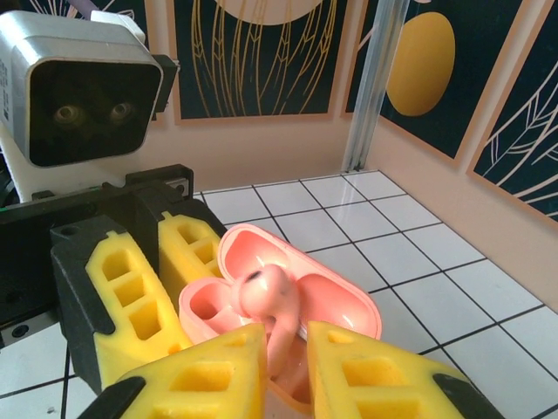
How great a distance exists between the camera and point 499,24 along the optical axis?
19.29 inches

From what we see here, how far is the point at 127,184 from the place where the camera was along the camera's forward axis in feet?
0.54

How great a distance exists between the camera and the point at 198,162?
68.3 centimetres

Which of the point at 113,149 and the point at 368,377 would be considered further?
the point at 113,149

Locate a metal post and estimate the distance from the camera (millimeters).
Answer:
[374,83], 718 millimeters

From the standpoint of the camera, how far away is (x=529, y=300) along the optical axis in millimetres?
488

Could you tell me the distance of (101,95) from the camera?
10.8 centimetres

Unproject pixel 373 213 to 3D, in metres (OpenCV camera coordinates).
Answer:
(0.174, 0.000, 0.634)

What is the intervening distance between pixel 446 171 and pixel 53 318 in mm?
622

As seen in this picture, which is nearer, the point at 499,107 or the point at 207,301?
the point at 207,301

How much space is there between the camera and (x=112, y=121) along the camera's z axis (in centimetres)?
11.9

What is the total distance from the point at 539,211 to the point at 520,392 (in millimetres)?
244

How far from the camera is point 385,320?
43.5 centimetres

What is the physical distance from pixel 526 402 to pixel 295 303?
0.41 m

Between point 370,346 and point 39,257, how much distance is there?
0.12m

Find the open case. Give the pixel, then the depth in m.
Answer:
(336, 301), 0.102 m

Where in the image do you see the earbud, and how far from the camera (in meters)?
(266,289), 0.093 meters

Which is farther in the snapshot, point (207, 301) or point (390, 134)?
point (390, 134)

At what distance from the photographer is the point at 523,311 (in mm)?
470

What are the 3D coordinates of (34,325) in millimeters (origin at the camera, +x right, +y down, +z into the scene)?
(-102, 47, 143)
